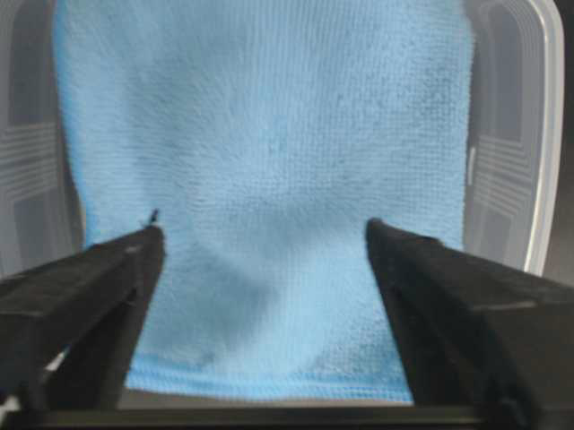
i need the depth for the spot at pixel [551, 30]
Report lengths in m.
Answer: 0.182
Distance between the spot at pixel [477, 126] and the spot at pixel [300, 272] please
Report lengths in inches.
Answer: 3.6
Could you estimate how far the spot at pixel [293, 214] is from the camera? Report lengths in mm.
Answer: 219
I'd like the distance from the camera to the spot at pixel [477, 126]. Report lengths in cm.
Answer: 22.8
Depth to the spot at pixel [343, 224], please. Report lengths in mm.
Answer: 219
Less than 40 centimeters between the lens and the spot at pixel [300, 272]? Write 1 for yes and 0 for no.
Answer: 1
